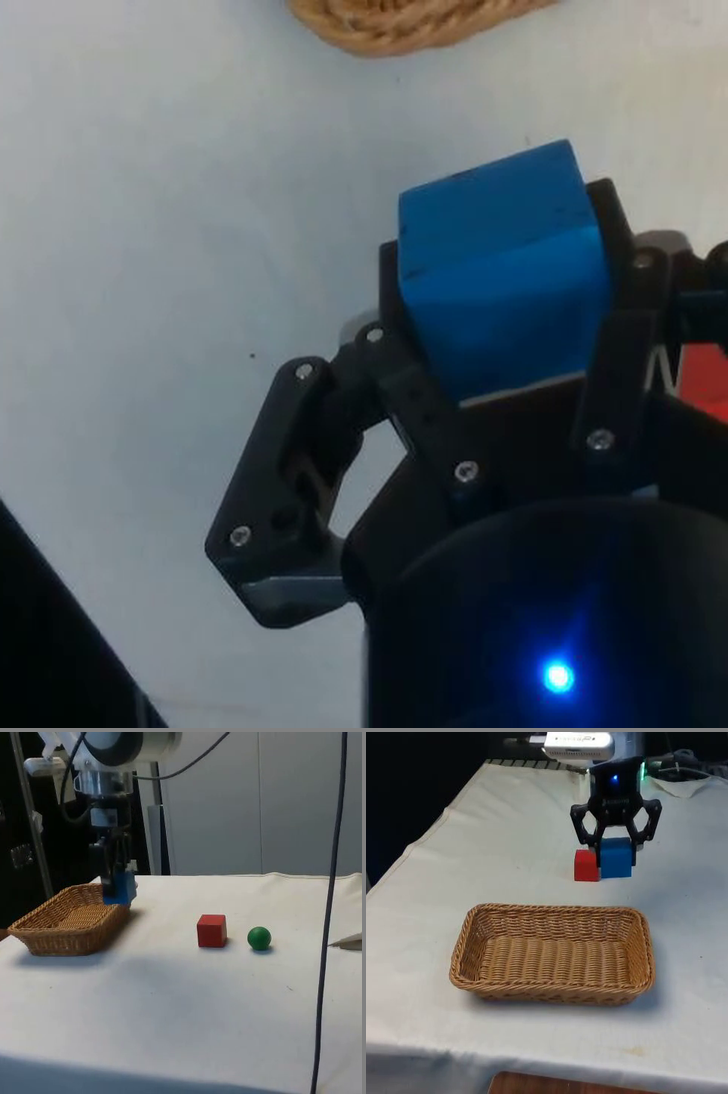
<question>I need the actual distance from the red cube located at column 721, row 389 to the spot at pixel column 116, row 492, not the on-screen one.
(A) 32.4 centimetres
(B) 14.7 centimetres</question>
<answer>A</answer>
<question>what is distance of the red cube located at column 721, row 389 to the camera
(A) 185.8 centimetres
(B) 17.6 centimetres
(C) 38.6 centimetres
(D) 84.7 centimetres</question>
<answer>C</answer>
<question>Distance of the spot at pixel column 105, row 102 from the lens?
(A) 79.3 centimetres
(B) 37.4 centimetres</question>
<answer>B</answer>
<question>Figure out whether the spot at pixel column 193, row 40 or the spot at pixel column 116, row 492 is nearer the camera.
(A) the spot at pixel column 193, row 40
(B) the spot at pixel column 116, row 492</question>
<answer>A</answer>
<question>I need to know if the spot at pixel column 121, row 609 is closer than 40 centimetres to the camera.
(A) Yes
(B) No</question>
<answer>B</answer>
